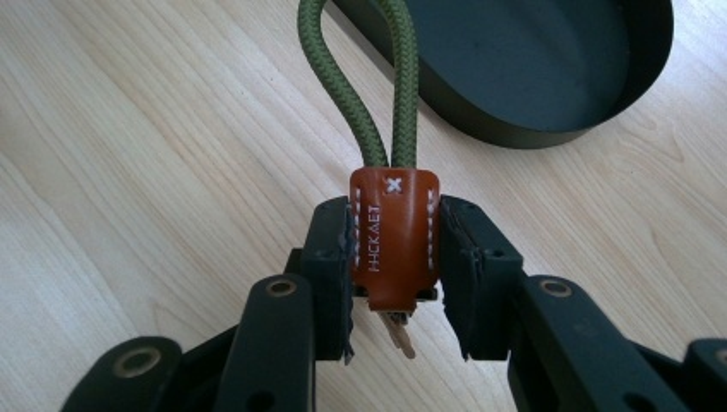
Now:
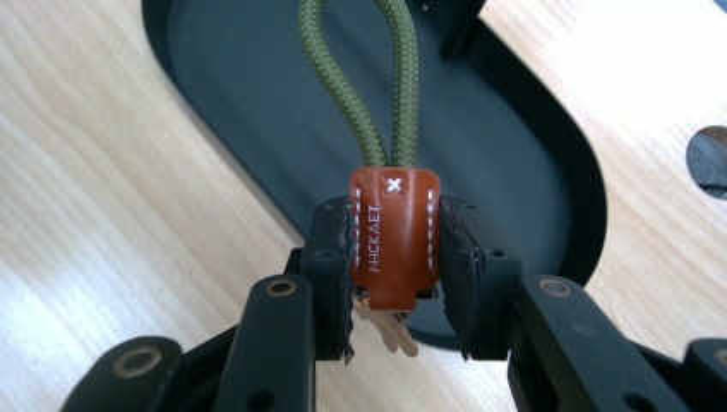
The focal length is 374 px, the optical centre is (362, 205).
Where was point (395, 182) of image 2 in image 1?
moved
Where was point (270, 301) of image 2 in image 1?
on the gripper
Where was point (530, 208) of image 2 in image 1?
[589, 40]
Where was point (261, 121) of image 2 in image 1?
out of view
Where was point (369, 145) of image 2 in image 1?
moved
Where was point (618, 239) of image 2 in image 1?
[672, 73]
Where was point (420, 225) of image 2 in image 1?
moved
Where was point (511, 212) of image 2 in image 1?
[572, 42]
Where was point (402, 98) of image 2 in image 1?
moved
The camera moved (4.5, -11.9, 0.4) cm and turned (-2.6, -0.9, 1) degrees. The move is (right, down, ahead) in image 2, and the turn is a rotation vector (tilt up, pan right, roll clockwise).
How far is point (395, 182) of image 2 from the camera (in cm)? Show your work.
Match in image 1: it moved, so can't triangulate
Depth by eye ≈ 9.5 cm
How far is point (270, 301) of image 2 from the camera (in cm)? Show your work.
Match in image 1: it moves with the camera, so can't triangulate
Depth by eye ≈ 6.7 cm
